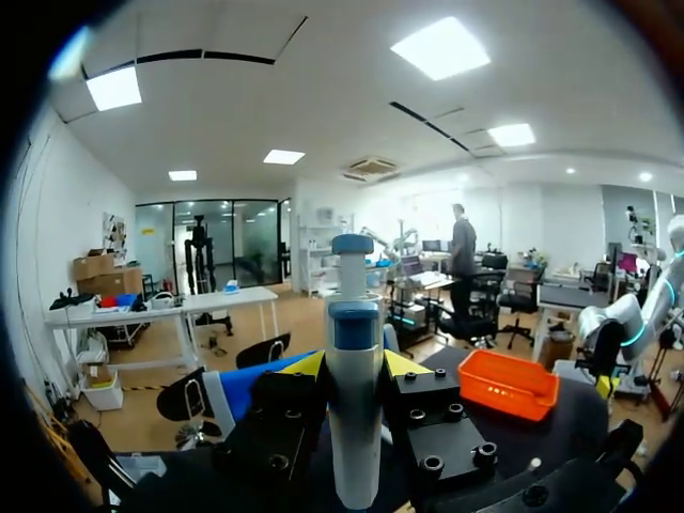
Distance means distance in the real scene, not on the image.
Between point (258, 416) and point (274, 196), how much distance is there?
621.4cm

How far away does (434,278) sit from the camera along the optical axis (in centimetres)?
229.4

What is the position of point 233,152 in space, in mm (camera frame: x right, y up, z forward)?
(-1876, 1813, 2864)

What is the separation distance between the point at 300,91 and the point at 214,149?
5.970 feet

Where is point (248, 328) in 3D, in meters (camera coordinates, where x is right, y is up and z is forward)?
(-1.468, -0.852, 2.869)

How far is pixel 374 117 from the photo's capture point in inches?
88.30

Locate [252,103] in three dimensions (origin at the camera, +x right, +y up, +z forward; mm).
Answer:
(-1038, 1703, 1715)

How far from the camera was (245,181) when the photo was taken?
4.48m

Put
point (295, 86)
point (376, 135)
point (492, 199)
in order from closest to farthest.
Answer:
point (295, 86) → point (376, 135) → point (492, 199)

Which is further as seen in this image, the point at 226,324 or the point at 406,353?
the point at 226,324

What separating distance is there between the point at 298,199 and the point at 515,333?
4.65 m

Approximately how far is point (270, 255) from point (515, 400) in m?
6.05

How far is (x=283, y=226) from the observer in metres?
5.84

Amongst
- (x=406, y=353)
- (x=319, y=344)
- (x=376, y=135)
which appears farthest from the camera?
(x=376, y=135)

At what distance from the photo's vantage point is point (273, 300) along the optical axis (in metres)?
1.70

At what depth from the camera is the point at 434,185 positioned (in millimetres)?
5004

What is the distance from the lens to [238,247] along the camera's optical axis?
525.3 cm

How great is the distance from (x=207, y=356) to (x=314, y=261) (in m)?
3.05

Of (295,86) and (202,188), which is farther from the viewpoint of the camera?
(202,188)

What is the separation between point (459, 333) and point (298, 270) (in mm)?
3980

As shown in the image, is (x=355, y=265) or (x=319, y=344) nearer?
(x=355, y=265)

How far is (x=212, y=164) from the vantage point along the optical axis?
10.240ft

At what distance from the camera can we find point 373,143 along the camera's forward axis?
3027 millimetres
